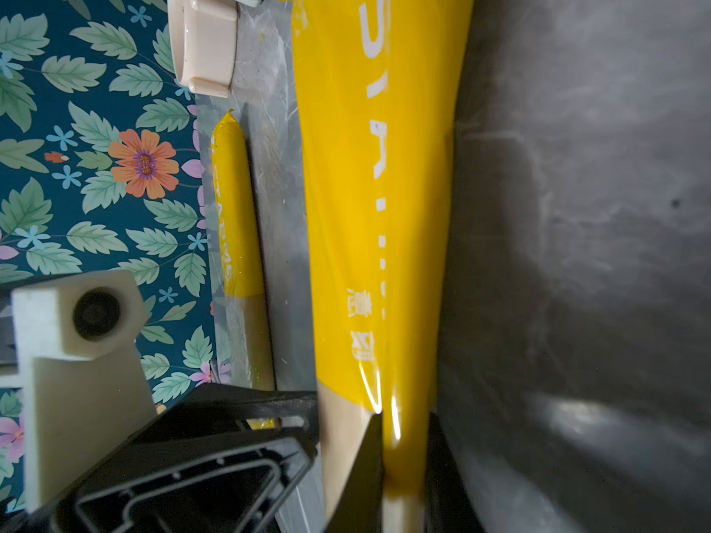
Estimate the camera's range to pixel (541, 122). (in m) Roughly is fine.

That's 0.07 meters.

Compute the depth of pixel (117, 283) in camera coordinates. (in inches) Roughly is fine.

Depth: 6 inches.

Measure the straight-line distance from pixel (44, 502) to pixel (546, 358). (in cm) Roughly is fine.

Straight line: 18 centimeters.

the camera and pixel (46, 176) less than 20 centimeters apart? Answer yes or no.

No

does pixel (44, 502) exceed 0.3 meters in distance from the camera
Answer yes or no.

No

